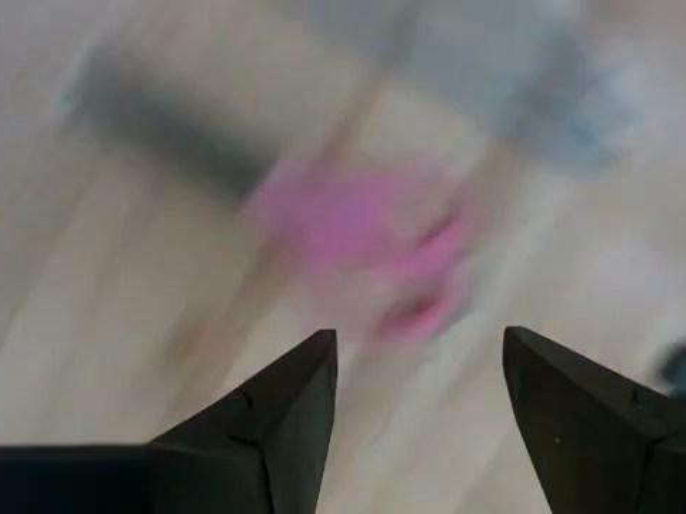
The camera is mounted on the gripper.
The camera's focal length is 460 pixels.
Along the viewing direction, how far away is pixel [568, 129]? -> 0.168 meters
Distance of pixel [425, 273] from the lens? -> 0.169 meters
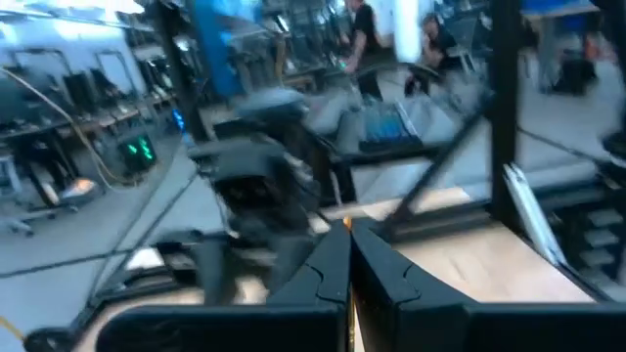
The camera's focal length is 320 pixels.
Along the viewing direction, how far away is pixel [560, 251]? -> 0.452 meters
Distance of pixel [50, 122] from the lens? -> 3.514 meters
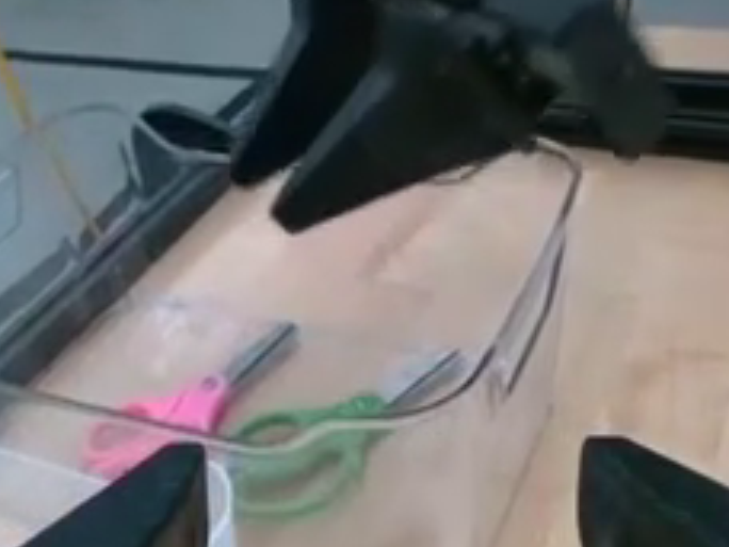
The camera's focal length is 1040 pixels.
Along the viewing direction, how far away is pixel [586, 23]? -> 0.246 meters
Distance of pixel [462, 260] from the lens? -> 0.531 meters
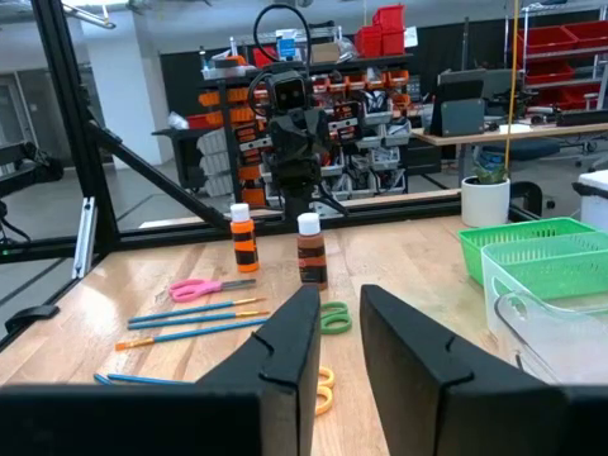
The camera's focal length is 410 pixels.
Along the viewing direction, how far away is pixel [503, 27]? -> 4.602 meters
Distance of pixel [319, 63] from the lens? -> 2.190 meters
